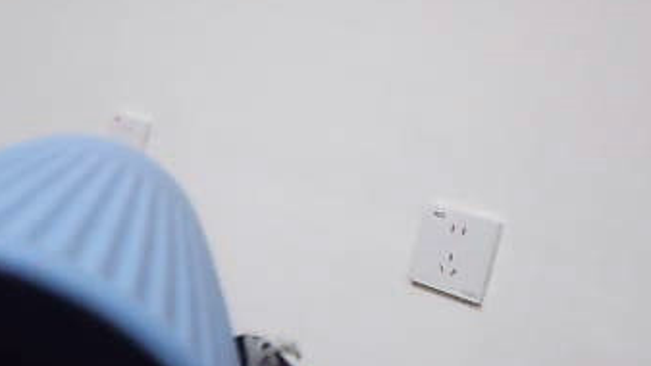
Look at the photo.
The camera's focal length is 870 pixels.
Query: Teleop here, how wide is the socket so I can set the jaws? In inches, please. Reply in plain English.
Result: I'd estimate 3 inches.
